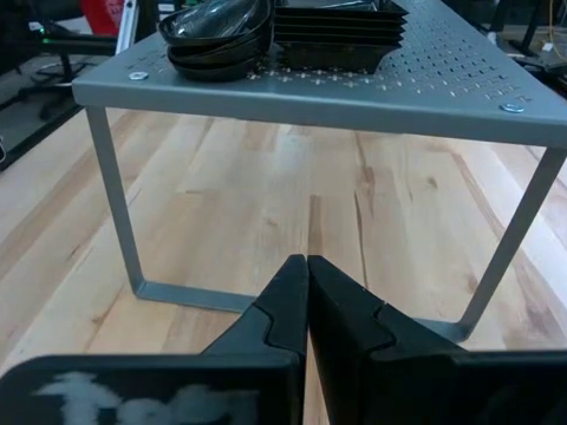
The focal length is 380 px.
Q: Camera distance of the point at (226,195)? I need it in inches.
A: approximately 14.7 in
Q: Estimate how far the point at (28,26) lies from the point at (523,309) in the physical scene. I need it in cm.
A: approximately 90.4 cm
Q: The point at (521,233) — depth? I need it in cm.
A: approximately 20.0 cm
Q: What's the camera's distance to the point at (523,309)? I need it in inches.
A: approximately 10.7 in
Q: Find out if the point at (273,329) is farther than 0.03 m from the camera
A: yes
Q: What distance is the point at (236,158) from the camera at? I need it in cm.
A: approximately 42.8 cm
